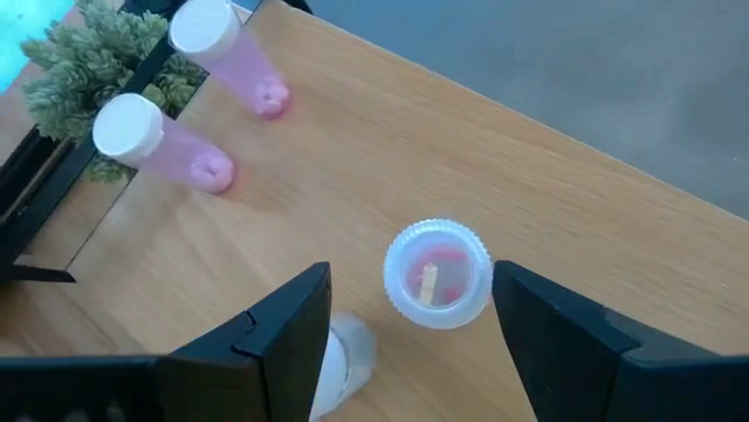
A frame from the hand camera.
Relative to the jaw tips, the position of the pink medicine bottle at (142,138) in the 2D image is higher.
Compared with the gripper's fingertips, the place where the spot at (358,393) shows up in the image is lower.
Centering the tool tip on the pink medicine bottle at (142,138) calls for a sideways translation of 0.10 m left.
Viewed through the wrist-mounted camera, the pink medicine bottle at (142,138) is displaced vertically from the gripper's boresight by 0.03 m up.
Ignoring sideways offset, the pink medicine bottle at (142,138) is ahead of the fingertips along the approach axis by 0.05 m.
